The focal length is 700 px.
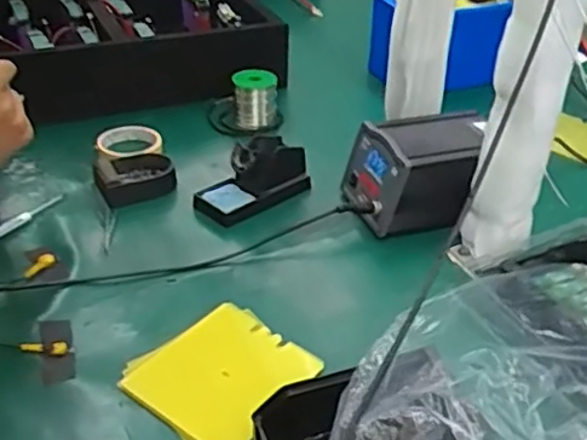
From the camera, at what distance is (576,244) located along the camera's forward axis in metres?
0.80

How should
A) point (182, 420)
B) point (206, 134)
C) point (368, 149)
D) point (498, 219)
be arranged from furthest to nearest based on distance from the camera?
point (206, 134)
point (368, 149)
point (498, 219)
point (182, 420)

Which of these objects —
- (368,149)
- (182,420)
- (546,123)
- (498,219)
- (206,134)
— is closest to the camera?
(182,420)

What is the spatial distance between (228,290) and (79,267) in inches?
6.60

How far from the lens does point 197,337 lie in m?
0.70

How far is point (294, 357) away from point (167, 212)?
30.7 centimetres

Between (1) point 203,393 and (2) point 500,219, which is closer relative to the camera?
(1) point 203,393

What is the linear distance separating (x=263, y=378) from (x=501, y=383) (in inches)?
8.54

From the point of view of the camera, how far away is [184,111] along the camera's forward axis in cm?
111.6

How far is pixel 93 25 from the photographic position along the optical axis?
1114 mm

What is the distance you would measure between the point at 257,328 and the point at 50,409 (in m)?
0.21

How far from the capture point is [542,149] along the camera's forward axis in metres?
0.74

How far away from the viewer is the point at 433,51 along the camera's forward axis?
88.3cm

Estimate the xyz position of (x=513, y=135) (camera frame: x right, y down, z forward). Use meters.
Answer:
(0.226, -0.086, 0.713)

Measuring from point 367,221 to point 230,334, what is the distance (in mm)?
243

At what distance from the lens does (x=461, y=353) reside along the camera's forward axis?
0.61 meters

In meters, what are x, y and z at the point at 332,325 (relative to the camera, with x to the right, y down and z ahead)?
(0.040, 0.109, 0.719)

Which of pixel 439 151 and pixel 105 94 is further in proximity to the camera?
pixel 105 94

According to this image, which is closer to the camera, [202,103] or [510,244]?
[510,244]

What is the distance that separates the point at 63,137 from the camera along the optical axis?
1022 mm

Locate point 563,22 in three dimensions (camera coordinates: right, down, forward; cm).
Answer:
(26.2, -19.2, 67.8)

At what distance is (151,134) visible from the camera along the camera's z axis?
100.6 centimetres

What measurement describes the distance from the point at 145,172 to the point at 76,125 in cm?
18.7
